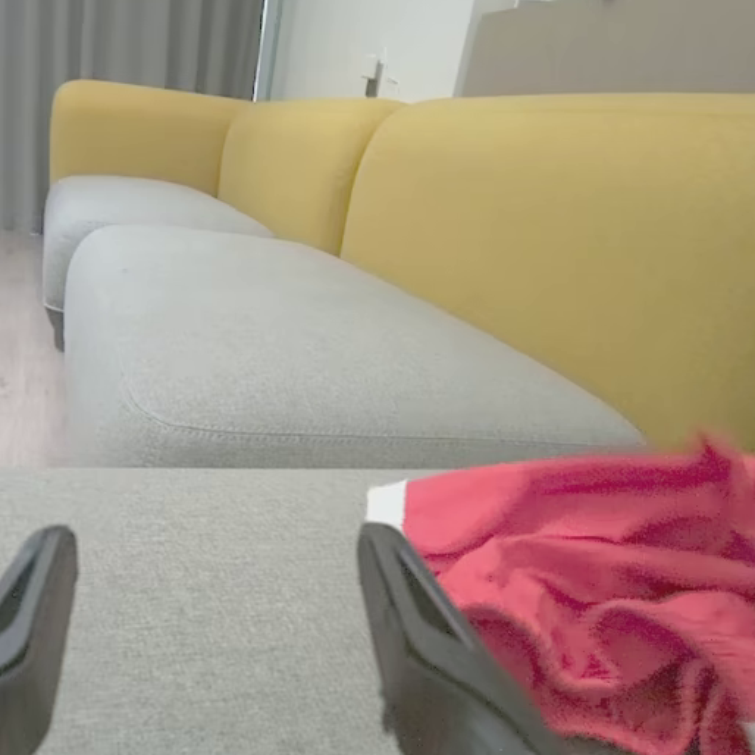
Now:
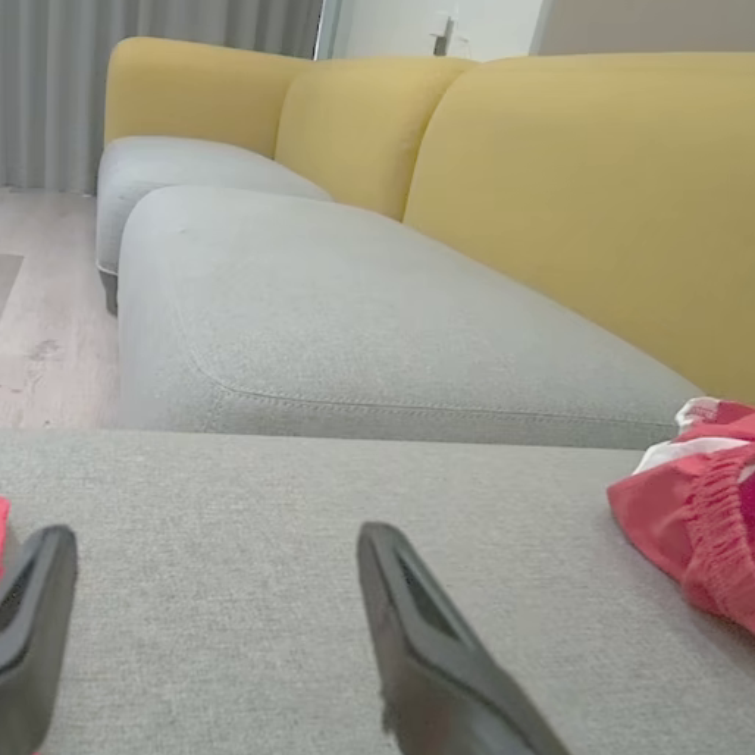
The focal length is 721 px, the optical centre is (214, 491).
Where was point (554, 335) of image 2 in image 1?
[477, 362]
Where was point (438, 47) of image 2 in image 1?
[369, 89]
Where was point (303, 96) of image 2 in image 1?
[242, 136]
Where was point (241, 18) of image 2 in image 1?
[182, 59]
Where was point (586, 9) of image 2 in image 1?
[505, 52]
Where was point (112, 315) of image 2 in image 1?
[59, 351]
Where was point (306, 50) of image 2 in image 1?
[245, 91]
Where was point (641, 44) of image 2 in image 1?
[555, 85]
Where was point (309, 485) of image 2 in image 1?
[230, 515]
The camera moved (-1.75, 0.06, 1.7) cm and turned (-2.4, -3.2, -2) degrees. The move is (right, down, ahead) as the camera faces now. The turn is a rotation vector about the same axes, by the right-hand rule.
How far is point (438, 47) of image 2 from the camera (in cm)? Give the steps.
Same point in image 1: (369, 89)
Lens distortion: too large to triangulate
Estimated depth: about 207.4 cm
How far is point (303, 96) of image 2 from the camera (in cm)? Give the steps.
Same point in image 1: (242, 136)
Lens distortion: small
With the camera's turn undone = (242, 136) rotated by (2.4, 3.2, 2) degrees = (297, 98)
Disparity in x = 297 - 303 = -6 px, too small to triangulate
Estimated depth: about 229.2 cm
